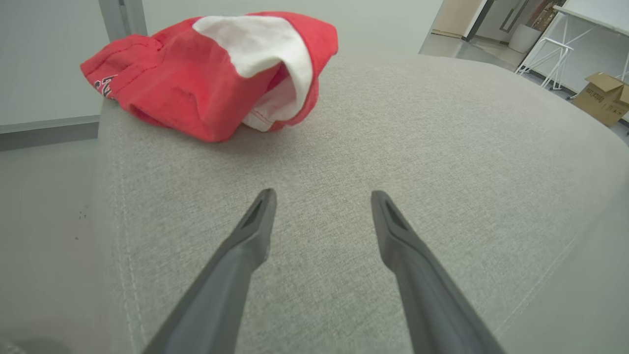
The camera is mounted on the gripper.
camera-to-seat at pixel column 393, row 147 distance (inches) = 9.6
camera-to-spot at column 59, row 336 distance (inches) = 13.5
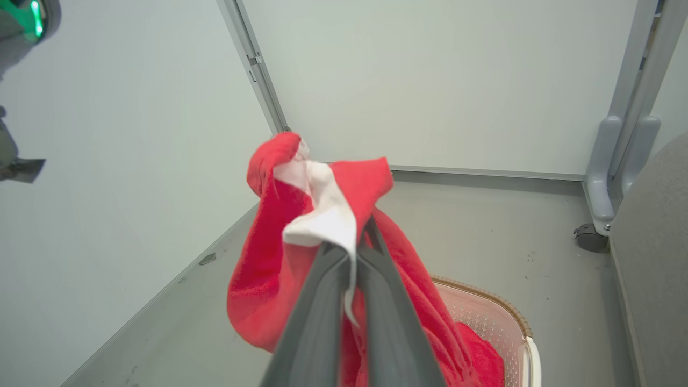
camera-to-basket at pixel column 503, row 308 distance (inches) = 15.0
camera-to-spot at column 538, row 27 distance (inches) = 20.9
